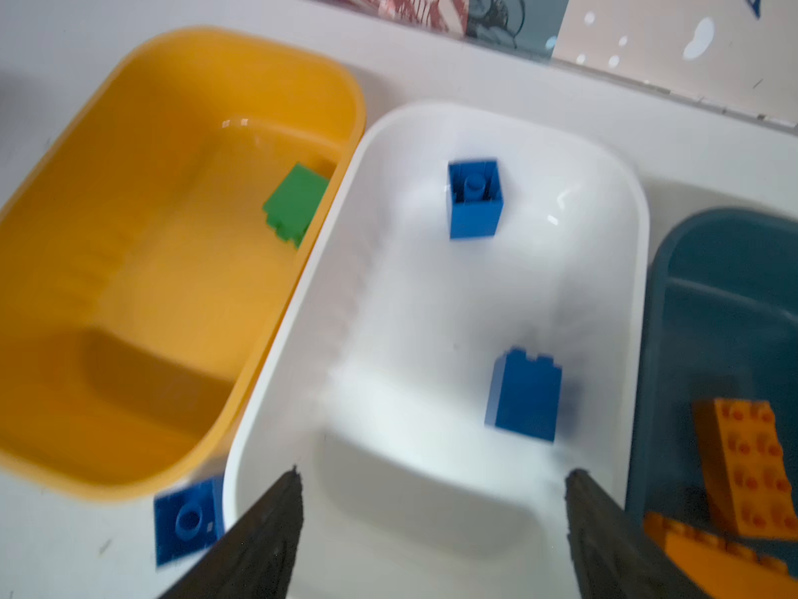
- With the origin at the blue brick at [524, 385] and x increasing to the right in the image, is the orange lego at [741, 450]'s x coordinate negative or positive?
A: negative B: positive
- B
- If a box is put right beside the blue brick at [524, 385] on its right-hand side in the picture, is it horizontally closer to the orange lego at [741, 450] than the blue brick at [524, 385] is?
A: no B: yes
- B
